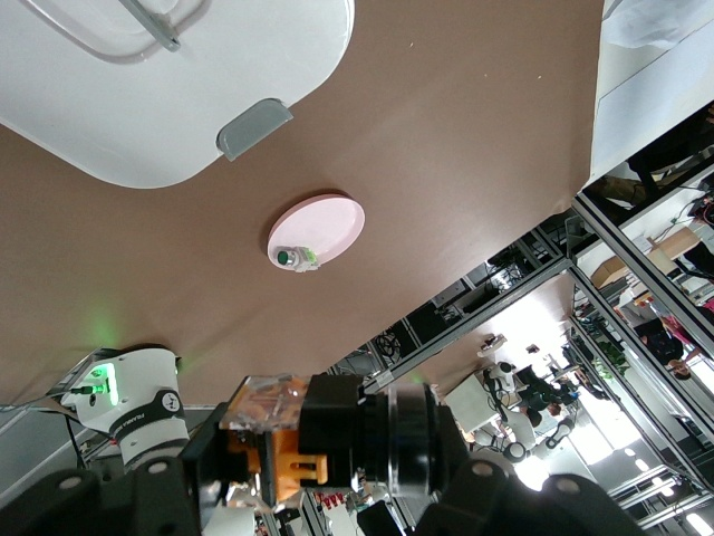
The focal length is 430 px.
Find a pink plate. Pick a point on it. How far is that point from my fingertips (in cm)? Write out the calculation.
Where the fingertips would meet: pixel (333, 436), depth ≈ 16.4 cm
Pink plate: pixel (324, 223), depth ≈ 73.8 cm
Ahead = object depth - fingertip depth = 73.8 - 16.4 = 57.4 cm
Right of the fingertips ≈ -5.2 cm
Down from the fingertips ≈ -14.5 cm
Distance = sqrt(ahead^2 + right^2 + down^2) = sqrt(57.4^2 + (-5.2)^2 + (-14.5)^2) = 59.4 cm
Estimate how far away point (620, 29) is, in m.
0.710
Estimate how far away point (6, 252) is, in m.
0.510
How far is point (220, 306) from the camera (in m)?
0.817
